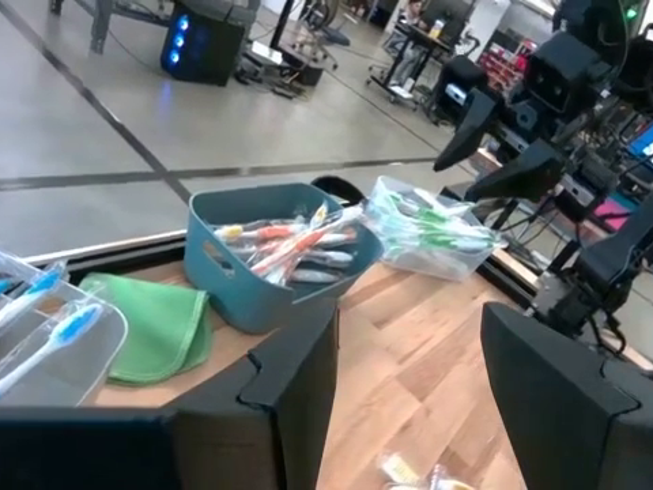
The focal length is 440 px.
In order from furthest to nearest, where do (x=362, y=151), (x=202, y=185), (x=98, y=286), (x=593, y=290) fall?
1. (x=362, y=151)
2. (x=202, y=185)
3. (x=593, y=290)
4. (x=98, y=286)

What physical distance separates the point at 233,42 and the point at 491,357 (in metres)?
3.753

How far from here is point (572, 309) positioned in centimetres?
69.6

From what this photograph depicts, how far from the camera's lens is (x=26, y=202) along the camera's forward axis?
1703mm

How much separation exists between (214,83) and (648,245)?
3482mm

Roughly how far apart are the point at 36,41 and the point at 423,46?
13.744 ft

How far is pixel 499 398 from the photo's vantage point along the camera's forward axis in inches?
3.44

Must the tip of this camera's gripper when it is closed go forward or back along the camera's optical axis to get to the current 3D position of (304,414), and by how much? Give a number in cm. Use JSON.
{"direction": "back", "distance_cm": 3.3}

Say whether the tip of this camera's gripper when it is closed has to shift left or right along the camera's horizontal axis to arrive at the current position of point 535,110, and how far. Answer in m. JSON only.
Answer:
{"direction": "right", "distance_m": 0.158}

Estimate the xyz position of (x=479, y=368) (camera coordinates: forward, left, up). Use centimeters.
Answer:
(54.6, -19.6, -15.8)

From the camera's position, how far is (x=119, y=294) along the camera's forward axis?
38.7 cm

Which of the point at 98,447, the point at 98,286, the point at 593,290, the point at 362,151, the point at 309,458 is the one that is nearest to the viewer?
the point at 98,447

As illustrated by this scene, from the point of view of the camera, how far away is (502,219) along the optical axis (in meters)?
2.686

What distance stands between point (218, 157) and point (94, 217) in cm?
96.6

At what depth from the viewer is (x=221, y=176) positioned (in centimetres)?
246.1

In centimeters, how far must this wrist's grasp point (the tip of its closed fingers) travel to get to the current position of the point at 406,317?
47.4

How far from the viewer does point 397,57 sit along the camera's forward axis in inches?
222.24

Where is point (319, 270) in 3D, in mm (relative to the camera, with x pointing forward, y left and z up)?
(529, 8, -30)

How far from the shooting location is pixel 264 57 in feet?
13.595

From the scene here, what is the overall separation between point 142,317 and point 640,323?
12.142 feet

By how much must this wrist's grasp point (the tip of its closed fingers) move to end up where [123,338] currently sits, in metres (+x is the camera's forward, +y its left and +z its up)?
(0.170, 0.143, -0.037)

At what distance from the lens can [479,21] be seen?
509.9 cm

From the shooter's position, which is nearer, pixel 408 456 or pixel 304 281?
pixel 408 456

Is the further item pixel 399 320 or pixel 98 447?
pixel 399 320

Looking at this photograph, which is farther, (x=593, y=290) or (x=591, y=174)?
(x=593, y=290)

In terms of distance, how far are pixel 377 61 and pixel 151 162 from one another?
173.62 inches

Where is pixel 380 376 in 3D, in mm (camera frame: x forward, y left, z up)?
(462, -58, -139)
